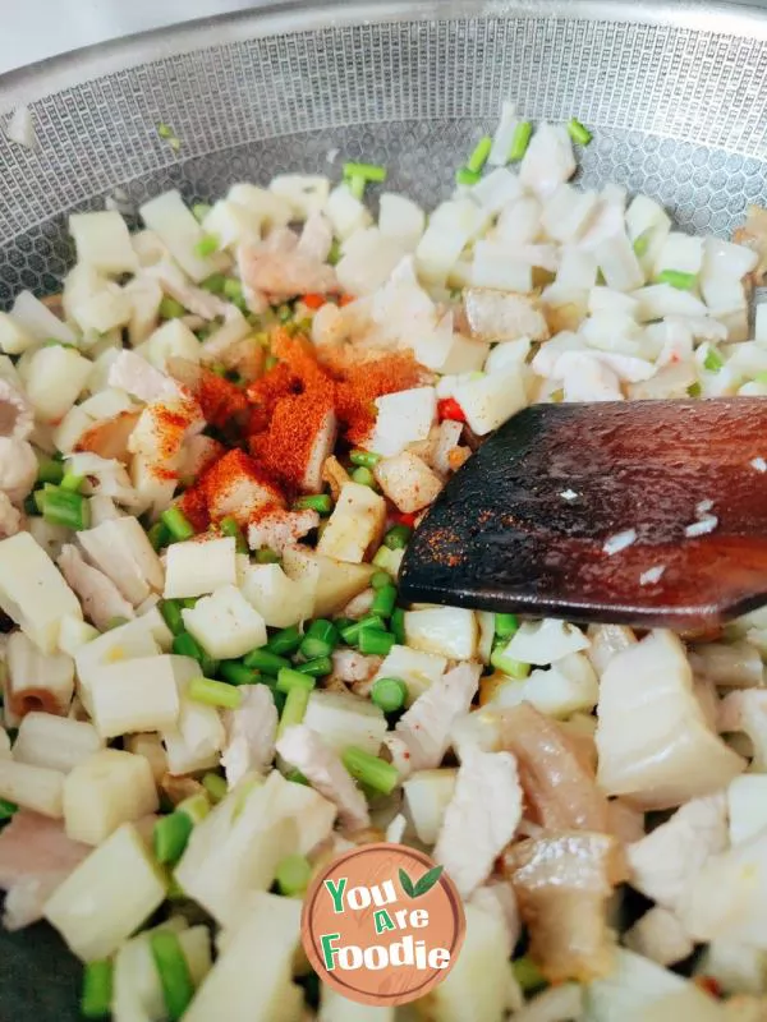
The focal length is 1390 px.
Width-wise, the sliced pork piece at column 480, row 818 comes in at 1.4 cm.
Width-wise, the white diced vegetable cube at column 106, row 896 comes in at 1.7 cm.
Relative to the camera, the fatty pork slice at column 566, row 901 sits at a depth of 26.5 cm.
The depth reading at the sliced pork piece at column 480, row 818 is 27.4 cm.
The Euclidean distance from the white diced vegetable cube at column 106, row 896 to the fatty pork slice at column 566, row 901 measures 8.9 cm.
